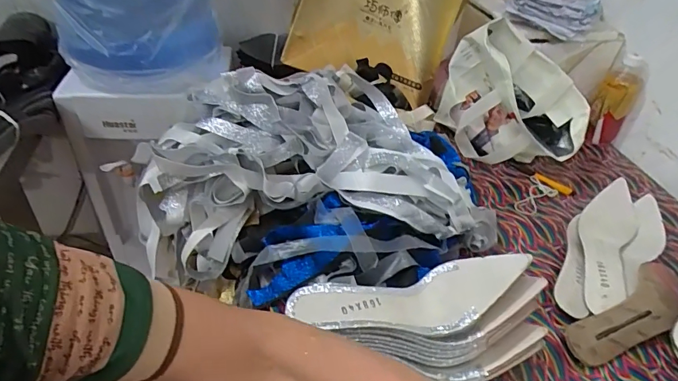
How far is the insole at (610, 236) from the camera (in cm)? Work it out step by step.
Edge pixels: (605, 188), (615, 305)
Physical size ≈ 17.0 cm
Apparent size = √((615 - 605)² + (305 - 188)²) = 117 px
Focal length ≈ 430 px
Depth = focal length · physical size / apparent size = 430 · 17.0 / 117 = 62.5 cm
